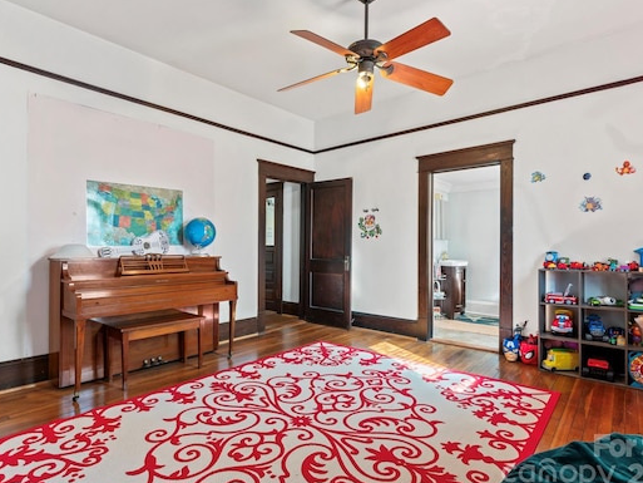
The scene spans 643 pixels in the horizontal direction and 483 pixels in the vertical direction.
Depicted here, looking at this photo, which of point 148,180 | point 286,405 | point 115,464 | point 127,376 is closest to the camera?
point 115,464

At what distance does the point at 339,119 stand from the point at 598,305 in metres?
4.14

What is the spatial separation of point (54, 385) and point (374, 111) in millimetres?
4896

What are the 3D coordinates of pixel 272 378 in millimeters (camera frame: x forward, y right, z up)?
(3452, -444, -1239)

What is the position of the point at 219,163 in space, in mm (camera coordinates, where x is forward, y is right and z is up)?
(4839, -1294, 991)

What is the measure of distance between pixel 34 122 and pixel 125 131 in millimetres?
789

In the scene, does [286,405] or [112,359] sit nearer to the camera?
[286,405]

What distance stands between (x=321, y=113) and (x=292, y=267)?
261 cm

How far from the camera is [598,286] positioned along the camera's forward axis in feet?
12.2

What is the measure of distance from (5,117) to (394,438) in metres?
3.97

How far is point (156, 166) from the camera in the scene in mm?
4195

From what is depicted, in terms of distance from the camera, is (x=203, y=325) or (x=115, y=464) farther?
(x=203, y=325)

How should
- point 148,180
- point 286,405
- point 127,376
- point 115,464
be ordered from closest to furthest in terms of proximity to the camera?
point 115,464, point 286,405, point 127,376, point 148,180

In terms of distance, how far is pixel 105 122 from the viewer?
150 inches

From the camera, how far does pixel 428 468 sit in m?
2.08

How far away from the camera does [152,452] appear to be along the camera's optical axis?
224 centimetres

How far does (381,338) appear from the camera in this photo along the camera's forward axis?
504 centimetres

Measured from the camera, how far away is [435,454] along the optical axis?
2.22 meters

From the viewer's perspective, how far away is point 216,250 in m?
4.76

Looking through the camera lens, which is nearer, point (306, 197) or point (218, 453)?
point (218, 453)

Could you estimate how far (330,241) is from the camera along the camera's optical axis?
19.3 feet

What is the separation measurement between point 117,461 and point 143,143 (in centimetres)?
312

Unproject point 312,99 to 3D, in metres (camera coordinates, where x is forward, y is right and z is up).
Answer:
(5.27, -0.12, 1.97)
